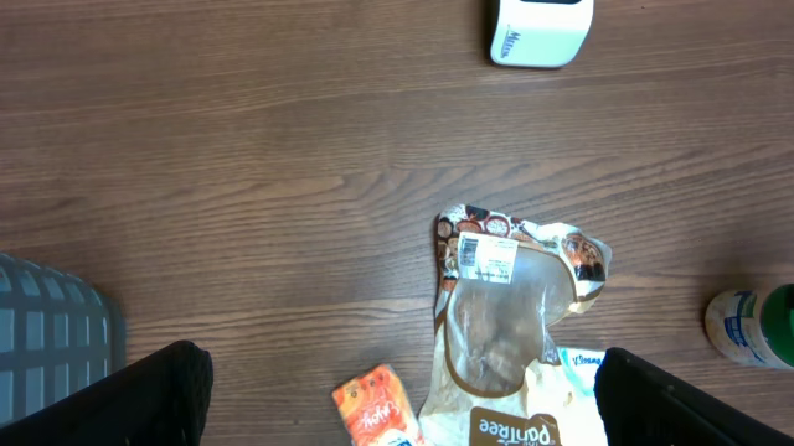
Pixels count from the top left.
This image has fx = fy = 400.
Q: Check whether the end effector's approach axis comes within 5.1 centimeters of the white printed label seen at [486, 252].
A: no
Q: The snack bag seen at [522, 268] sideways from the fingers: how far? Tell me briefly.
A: 9.7 centimeters to the right, roughly.
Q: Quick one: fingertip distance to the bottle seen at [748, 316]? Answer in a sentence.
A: That's about 37.3 centimeters.
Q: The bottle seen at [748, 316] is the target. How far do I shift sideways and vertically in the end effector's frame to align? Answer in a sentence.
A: To line the gripper up with the bottle seen at [748, 316] in its own frame, it should move 28.8 centimeters to the right and 14.0 centimeters down.
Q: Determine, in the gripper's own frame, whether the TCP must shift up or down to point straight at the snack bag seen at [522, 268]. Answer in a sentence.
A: To aim directly at the snack bag seen at [522, 268], the end effector must shift, in its own frame, down.
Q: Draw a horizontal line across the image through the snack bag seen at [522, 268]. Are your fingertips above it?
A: No.
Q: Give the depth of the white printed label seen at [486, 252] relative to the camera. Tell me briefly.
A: Close to 32.6 centimeters.
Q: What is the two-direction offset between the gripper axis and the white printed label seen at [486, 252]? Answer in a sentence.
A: Move the gripper 7.1 centimeters to the right and 9.1 centimeters down.
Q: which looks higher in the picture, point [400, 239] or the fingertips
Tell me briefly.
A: In the picture, point [400, 239] appears higher than the fingertips.
